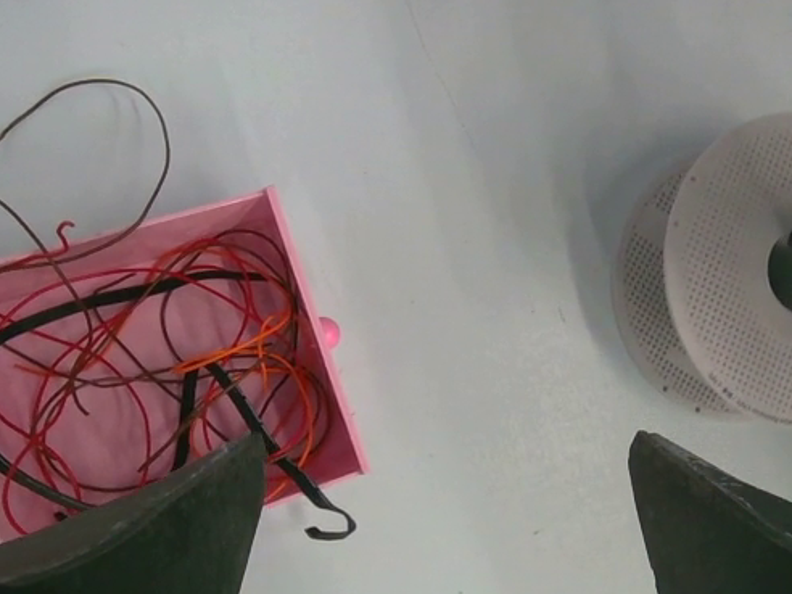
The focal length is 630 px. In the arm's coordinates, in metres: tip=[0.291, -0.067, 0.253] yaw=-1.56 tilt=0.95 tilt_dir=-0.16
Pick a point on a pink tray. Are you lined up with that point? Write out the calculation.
Pink tray: at (110, 234)
Going straight down, the gripper lands at: (355, 411)
Offset right in the picture ≈ -0.120 m
Offset up in the picture ≈ 0.085 m
Picture right, in the arm's axes = (cos(yaw), sin(yaw)) = (cos(-1.56), sin(-1.56)) = (0.011, -1.000)
Picture up, in the arm's axes = (-sin(yaw), cos(yaw)) = (1.000, 0.011)
Move = offset right * picture right + offset up * picture up = -0.120 * (0.011, -1.000) + 0.085 * (1.000, 0.011) = (0.084, 0.121) m
Goal = tip + move = (0.291, -0.067) + (0.084, 0.121) = (0.375, 0.054) m
Distance to move = sqrt(0.084^2 + 0.121^2) = 0.147 m
Lined up (within 0.02 m)? 0.147 >= 0.02, so no
